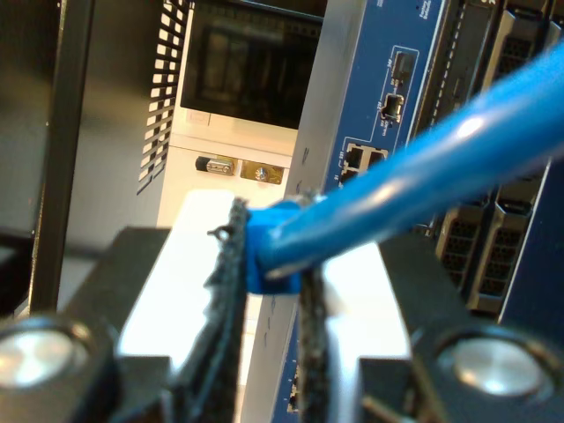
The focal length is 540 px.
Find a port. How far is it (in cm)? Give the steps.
Pixel: (392, 107)
Opposite edges: (389, 120), (395, 95)
Size in pixels = √((395 - 389)² + (120 - 95)²) = 26 px
Physical size ≈ 1.5 cm
Depth = focal length · physical size / size in pixels = 540 · 1.5 / 26 = 31.2 cm
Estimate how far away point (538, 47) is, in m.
0.31
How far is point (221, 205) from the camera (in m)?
0.10
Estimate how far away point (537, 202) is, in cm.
33.5
